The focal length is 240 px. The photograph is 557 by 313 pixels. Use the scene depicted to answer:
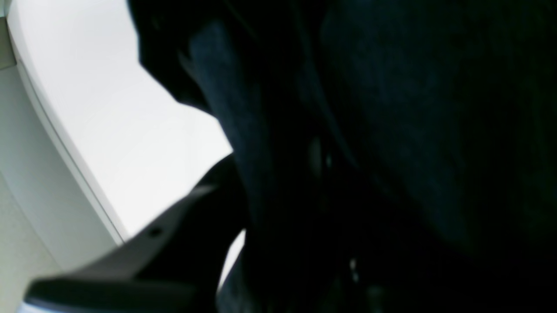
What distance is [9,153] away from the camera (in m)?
0.418
